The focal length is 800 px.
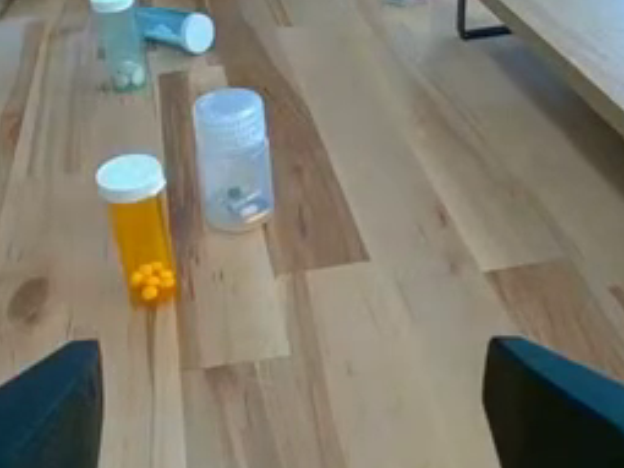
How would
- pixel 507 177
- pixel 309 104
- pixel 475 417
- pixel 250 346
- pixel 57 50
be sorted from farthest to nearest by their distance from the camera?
pixel 57 50 > pixel 309 104 > pixel 507 177 > pixel 250 346 > pixel 475 417

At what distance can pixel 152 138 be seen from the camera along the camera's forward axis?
1.500ft

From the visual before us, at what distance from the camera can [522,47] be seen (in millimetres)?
530

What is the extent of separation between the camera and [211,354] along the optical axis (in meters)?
0.31

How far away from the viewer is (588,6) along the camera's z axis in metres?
0.46

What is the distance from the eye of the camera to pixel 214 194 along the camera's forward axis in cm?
37.0

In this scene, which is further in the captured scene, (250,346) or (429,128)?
(429,128)

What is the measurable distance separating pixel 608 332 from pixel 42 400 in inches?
10.86

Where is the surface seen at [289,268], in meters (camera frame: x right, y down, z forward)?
(-0.011, 0.015, 0.357)

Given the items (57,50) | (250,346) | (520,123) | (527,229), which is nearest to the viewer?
(250,346)

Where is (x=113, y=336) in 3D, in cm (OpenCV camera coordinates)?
(-8.3, 4.3, 32.3)

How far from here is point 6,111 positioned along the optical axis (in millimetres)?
498

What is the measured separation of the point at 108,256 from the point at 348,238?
11.3 cm

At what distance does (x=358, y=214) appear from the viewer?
38.8cm

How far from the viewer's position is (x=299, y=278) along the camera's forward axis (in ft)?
1.15

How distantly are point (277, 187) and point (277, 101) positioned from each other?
0.10m

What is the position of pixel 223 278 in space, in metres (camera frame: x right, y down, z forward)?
(-0.040, 0.020, 0.352)

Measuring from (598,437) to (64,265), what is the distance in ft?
1.04

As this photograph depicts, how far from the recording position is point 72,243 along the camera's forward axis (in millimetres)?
378

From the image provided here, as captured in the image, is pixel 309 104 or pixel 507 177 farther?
pixel 309 104

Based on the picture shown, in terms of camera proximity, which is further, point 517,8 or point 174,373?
point 517,8

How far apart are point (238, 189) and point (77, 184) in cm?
10.8

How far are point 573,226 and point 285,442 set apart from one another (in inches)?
6.90
